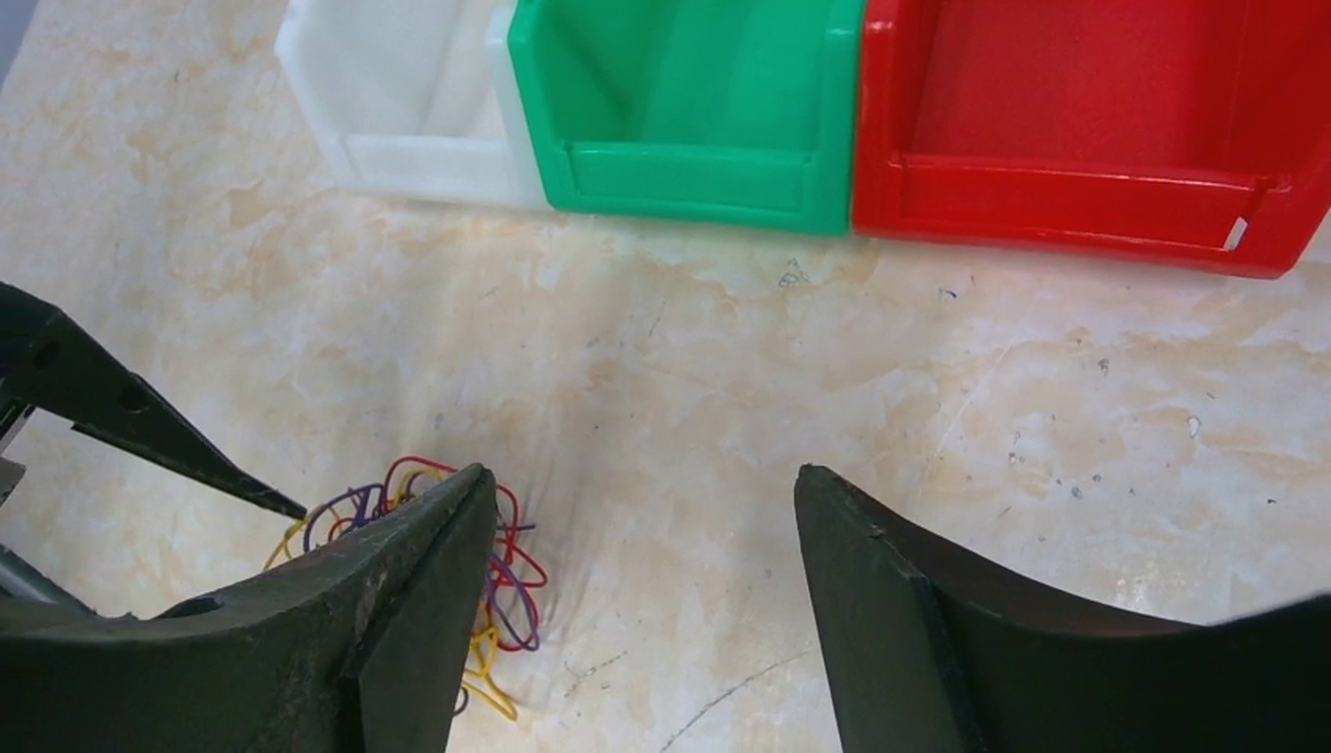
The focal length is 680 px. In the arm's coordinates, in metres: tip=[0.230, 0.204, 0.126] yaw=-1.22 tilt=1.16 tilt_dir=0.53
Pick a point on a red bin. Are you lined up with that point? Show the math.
Red bin: at (1088, 126)
Spot straight below the gripper: (766, 510)
Offset right in the image ≈ 0.122 m
Offset up in the image ≈ 0.129 m
Image right, in the arm's axes = (cos(yaw), sin(yaw)) = (cos(-1.22), sin(-1.22)) = (0.344, -0.939)
Image up, in the arm's axes = (-sin(yaw), cos(yaw)) = (0.939, 0.344)
Move = offset right * image right + offset up * image up = 0.122 * (0.344, -0.939) + 0.129 * (0.939, 0.344) = (0.163, -0.070) m
New position = tip + move = (0.230, 0.204) + (0.163, -0.070) = (0.393, 0.134) m
Length of the move = sqrt(0.163^2 + (-0.070)^2) = 0.177 m
Lined up (within 0.02 m)? 0.177 >= 0.02, so no
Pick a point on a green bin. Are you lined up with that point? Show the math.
Green bin: at (691, 93)
Spot straight below the gripper: (766, 510)
Offset right in the image ≈ -0.024 m
Offset up in the image ≈ 0.178 m
Image right, in the arm's axes = (cos(yaw), sin(yaw)) = (cos(-1.22), sin(-1.22)) = (0.344, -0.939)
Image up, in the arm's axes = (-sin(yaw), cos(yaw)) = (0.939, 0.344)
Move = offset right * image right + offset up * image up = -0.024 * (0.344, -0.939) + 0.178 * (0.939, 0.344) = (0.159, 0.084) m
New position = tip + move = (0.230, 0.204) + (0.159, 0.084) = (0.389, 0.288) m
Length of the move = sqrt(0.159^2 + 0.084^2) = 0.180 m
Lined up (within 0.02 m)? 0.180 >= 0.02, so no
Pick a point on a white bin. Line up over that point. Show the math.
White bin: at (394, 63)
Spot straight below the gripper: (766, 510)
Offset right in the image ≈ -0.167 m
Offset up in the image ≈ 0.214 m
Image right, in the arm's axes = (cos(yaw), sin(yaw)) = (cos(-1.22), sin(-1.22)) = (0.344, -0.939)
Image up, in the arm's axes = (-sin(yaw), cos(yaw)) = (0.939, 0.344)
Move = offset right * image right + offset up * image up = -0.167 * (0.344, -0.939) + 0.214 * (0.939, 0.344) = (0.143, 0.230) m
New position = tip + move = (0.230, 0.204) + (0.143, 0.230) = (0.373, 0.434) m
Length of the move = sqrt(0.143^2 + 0.230^2) = 0.271 m
Already lined up (within 0.02 m)? 0.271 >= 0.02, so no
